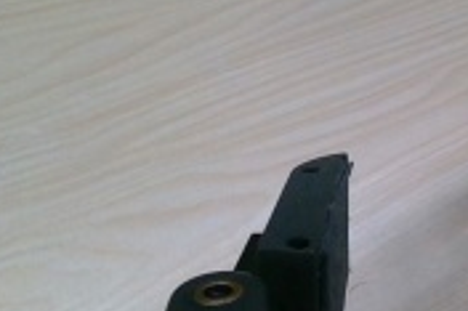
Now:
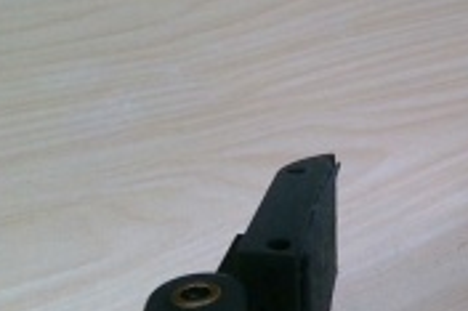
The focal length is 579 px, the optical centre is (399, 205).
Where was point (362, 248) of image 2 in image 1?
hidden
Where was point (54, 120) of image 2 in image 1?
out of view
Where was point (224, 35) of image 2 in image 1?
[90, 85]
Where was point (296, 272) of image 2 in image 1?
on the gripper
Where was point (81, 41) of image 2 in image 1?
out of view
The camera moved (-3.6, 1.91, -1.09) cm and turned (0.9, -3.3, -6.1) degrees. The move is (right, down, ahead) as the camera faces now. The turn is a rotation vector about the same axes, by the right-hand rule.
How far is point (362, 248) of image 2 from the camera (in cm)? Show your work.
In image 1: hidden, so can't triangulate
Estimated depth ≈ 24.1 cm
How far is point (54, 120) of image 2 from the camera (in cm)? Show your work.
In image 1: out of view, so can't triangulate
Estimated depth ≈ 24.4 cm
